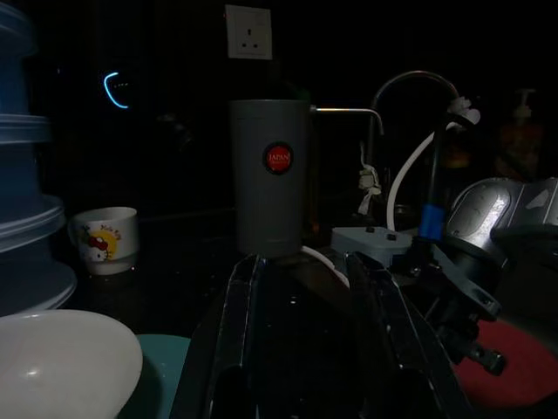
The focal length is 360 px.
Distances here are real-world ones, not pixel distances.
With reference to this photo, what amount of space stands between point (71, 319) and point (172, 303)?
0.142 meters

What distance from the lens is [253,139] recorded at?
0.529 metres

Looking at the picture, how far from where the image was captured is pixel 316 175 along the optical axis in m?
0.644

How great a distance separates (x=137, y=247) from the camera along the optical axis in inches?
20.95

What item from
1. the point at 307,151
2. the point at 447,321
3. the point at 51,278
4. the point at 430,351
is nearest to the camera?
the point at 430,351

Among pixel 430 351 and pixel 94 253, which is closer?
pixel 430 351

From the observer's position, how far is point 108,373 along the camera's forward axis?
271 millimetres

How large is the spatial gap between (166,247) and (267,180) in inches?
8.58

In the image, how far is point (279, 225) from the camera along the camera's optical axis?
0.562m

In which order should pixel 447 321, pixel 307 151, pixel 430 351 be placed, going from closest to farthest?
pixel 430 351
pixel 447 321
pixel 307 151

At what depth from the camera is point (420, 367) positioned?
65 millimetres

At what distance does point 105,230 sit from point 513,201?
1.546ft

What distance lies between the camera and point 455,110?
0.670m

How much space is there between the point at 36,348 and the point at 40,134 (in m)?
0.222

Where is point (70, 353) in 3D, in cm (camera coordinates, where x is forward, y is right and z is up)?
(28.6, -17.0, -11.9)

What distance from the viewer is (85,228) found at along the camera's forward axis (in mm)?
481

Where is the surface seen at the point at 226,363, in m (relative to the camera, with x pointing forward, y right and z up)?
(0.067, -0.010, -0.030)

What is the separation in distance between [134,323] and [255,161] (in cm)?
27.4

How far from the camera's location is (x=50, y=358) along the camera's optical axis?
28.3 centimetres

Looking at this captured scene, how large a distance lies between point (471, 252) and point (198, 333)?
0.239m

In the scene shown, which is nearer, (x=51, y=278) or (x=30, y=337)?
(x=30, y=337)

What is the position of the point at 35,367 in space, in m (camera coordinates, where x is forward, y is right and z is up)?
(0.278, -0.193, -0.126)

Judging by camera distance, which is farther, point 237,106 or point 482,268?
point 237,106
